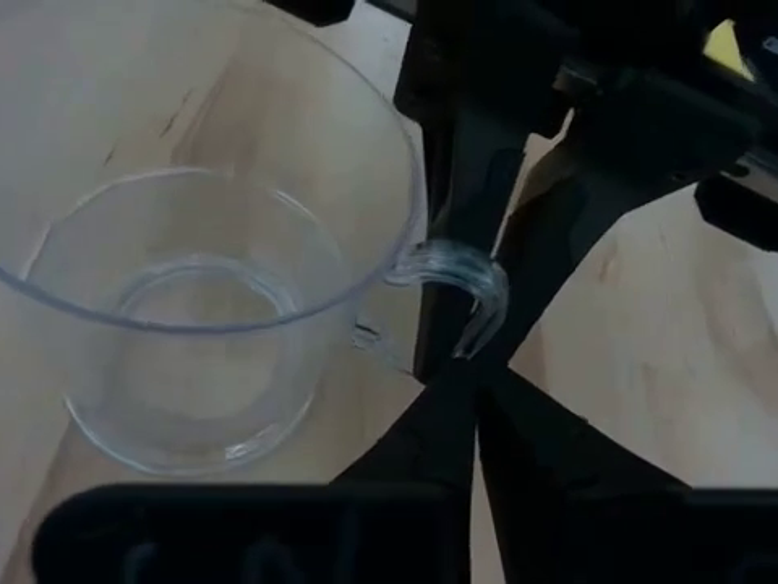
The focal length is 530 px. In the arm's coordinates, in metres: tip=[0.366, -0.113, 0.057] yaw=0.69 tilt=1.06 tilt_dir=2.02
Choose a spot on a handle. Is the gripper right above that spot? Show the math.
Handle: at (441, 260)
Where the gripper would land: (396, 474)
Offset right in the image ≈ -0.019 m (as if seen from straight overhead; perspective puts the point's pixel right of the landing spot)
Offset up in the image ≈ 0.013 m
Image right, in the arm's axes = (cos(yaw), sin(yaw)) = (cos(0.69), sin(0.69)) = (0.771, 0.637)
Image up, in the arm's axes = (-sin(yaw), cos(yaw)) = (-0.637, 0.771)
Move = offset right × image right + offset up × image up = -0.019 × (0.771, 0.637) + 0.013 × (-0.637, 0.771) = (-0.023, -0.002) m
New position = tip + move = (0.366, -0.113) + (-0.023, -0.002) = (0.343, -0.115) m
Distance to move = √((-0.023)² + (-0.002)²) = 0.023 m
Lined up (within 0.02 m)? 0.023 ≥ 0.02, so no
